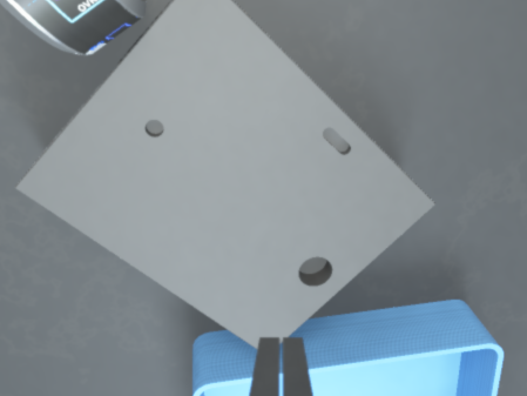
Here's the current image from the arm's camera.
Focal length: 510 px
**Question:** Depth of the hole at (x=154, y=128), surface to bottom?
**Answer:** 0.5 centimeters

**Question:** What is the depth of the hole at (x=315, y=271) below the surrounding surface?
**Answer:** 1.2 centimeters

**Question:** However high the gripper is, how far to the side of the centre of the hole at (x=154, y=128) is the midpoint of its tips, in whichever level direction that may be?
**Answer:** 6.0 centimeters

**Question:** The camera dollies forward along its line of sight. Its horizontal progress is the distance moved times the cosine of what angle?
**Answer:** 64 degrees

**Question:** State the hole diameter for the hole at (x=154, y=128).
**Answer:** 0.8 centimeters

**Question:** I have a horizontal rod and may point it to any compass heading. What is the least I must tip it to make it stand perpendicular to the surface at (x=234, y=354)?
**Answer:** 0 degrees

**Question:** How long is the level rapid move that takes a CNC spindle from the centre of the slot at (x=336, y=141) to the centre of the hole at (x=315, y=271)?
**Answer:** 7.1 centimeters

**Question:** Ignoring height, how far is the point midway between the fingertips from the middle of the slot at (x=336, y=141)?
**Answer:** 5.4 centimeters

